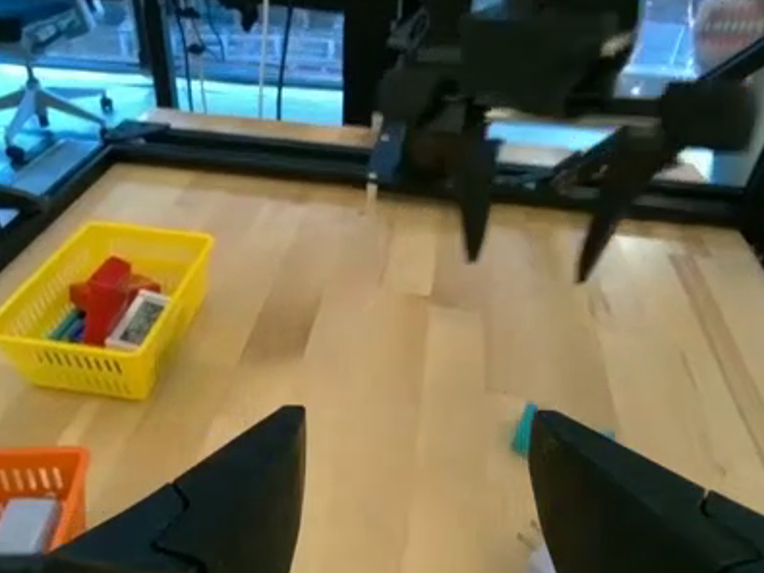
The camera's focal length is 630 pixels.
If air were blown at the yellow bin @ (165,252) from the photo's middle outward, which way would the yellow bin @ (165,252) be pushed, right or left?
left

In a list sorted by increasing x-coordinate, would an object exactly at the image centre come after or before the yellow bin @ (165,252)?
after

